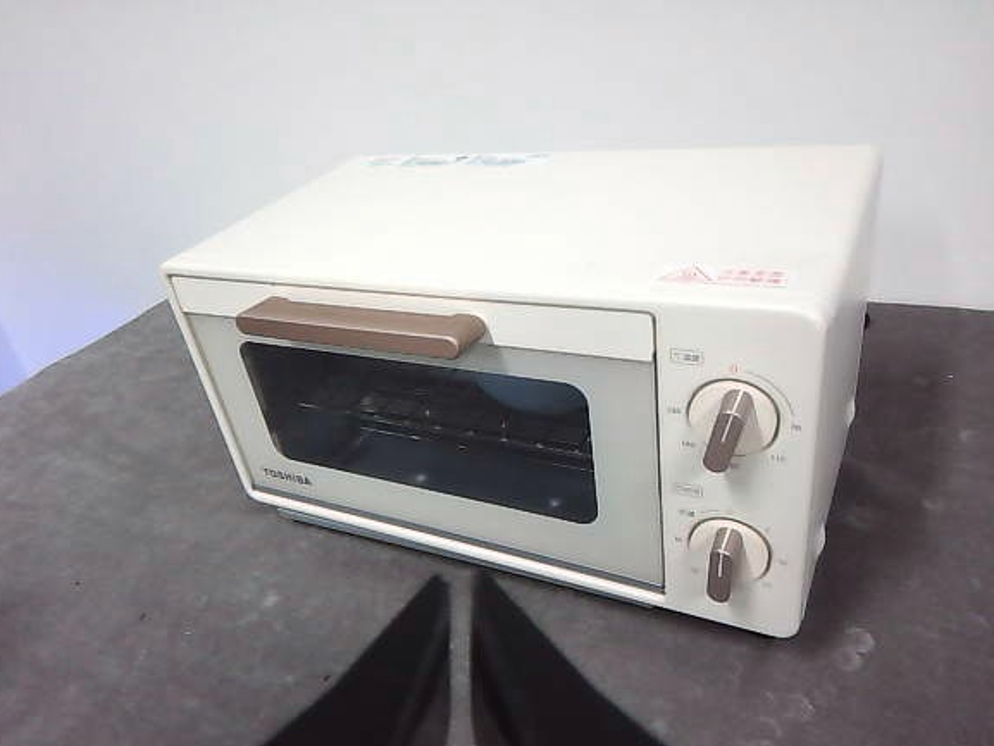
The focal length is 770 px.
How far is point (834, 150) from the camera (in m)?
0.431
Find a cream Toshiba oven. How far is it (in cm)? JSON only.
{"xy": [567, 369], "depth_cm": 35.4}
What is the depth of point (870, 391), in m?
0.584
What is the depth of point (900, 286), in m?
0.675
